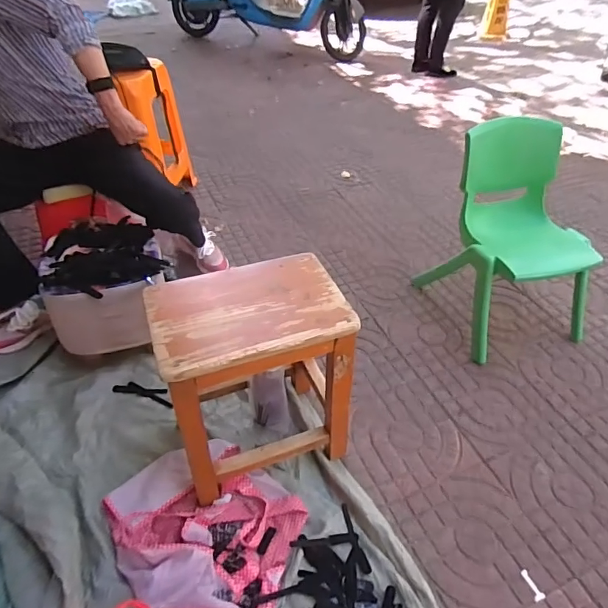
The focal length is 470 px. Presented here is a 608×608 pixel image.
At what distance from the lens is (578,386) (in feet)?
3.66

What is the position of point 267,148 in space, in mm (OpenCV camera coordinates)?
(-159, -670, 2004)

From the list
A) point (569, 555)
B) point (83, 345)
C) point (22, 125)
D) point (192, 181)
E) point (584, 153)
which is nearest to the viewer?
point (569, 555)

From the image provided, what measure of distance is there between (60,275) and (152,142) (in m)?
0.59

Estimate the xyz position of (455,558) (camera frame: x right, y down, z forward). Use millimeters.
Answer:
(270, 454, 830)

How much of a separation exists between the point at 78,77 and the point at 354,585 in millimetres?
1266

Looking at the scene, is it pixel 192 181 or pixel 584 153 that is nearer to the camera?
pixel 192 181

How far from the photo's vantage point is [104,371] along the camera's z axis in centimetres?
107.8

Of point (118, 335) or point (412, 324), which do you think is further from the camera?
point (412, 324)

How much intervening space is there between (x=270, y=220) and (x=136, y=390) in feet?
2.55

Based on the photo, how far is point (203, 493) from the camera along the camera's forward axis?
83.9cm

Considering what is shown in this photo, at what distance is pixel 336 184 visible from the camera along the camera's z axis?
1.80 meters

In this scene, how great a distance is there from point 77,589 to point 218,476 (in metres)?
0.27

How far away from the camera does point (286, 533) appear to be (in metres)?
0.83

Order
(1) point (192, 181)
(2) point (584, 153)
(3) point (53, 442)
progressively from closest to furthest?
(3) point (53, 442) < (1) point (192, 181) < (2) point (584, 153)

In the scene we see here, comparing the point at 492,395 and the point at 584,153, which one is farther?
the point at 584,153

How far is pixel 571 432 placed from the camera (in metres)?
1.02

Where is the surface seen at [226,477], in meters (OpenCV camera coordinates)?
(-0.141, 0.316, 0.847)

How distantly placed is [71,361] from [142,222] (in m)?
0.37

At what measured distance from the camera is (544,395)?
3.593 ft

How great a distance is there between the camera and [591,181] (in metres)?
1.85

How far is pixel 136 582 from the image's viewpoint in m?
0.76

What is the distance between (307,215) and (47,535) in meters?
1.19
